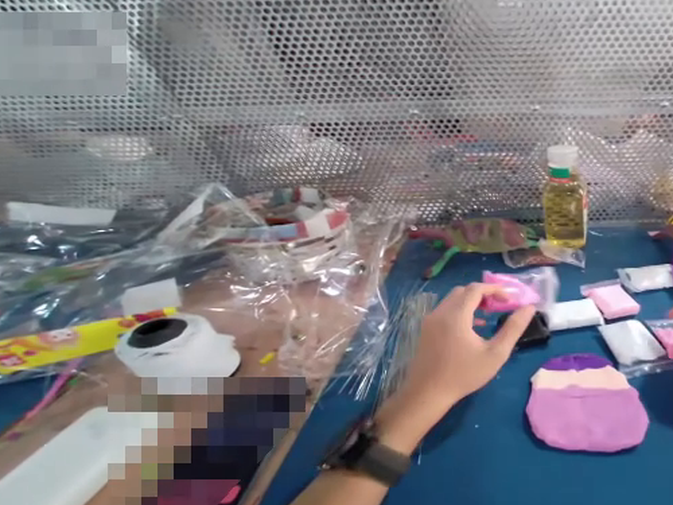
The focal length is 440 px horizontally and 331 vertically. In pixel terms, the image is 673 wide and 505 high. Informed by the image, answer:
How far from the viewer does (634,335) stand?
1.315ft

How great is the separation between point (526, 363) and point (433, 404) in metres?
0.131

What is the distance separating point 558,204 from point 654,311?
0.235 m

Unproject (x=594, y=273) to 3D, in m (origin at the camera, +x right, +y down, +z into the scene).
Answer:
(0.320, 0.043, 0.515)

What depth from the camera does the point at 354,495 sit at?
1.081 ft

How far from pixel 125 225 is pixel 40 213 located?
0.135 meters

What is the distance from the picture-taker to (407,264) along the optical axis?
669mm

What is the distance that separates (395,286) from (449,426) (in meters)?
0.272

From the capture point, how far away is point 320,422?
1.540 ft

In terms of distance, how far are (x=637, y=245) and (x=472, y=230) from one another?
25.6 cm

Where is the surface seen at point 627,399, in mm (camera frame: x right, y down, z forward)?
(247, 185, 345)

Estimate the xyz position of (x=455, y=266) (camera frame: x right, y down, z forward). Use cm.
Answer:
(15.5, 2.9, 63.4)

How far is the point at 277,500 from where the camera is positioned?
0.422 m

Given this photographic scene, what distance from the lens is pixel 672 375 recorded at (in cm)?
35.0

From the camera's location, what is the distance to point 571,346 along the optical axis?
425 mm

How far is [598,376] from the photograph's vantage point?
1.247 feet

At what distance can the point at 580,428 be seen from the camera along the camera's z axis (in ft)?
1.101
